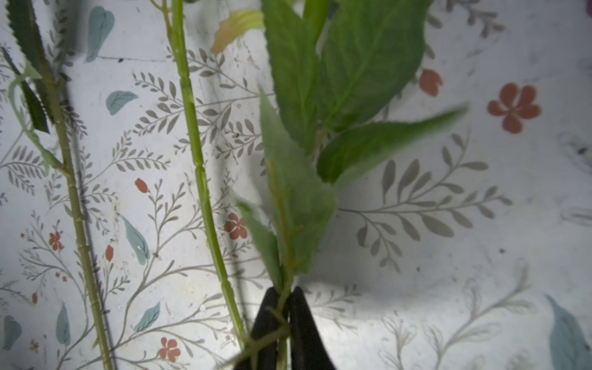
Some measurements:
1. Say the depth of the point at (485, 93). Use cm. A rough figure will do.
about 8 centimeters
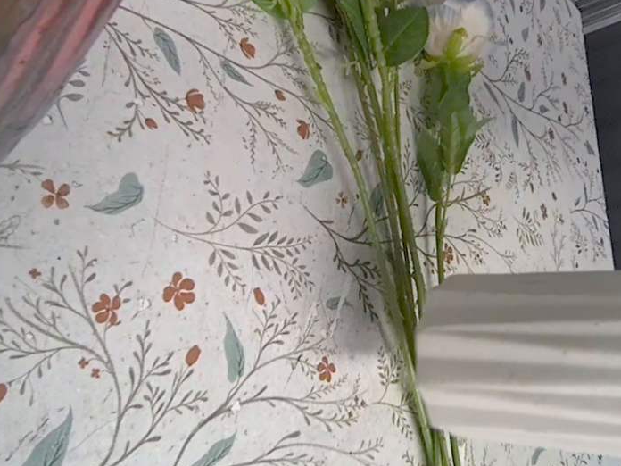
2. Say the depth of the point at (368, 191). Use cm. A rough figure will do.
about 42 centimeters
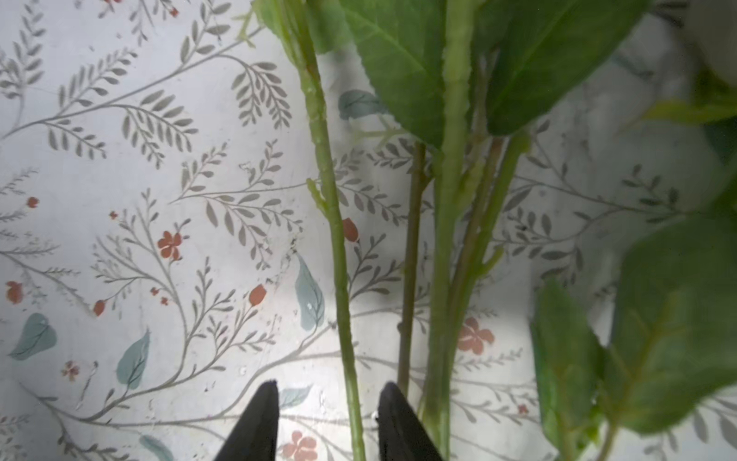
3. Say the depth of the point at (159, 240). Use cm. A rough figure will do.
about 14 centimeters
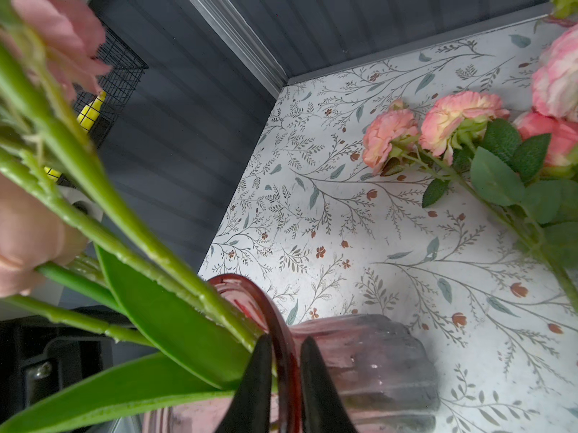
4. Say the depth of the point at (257, 376). Use cm. A rough figure will do.
about 7 centimeters
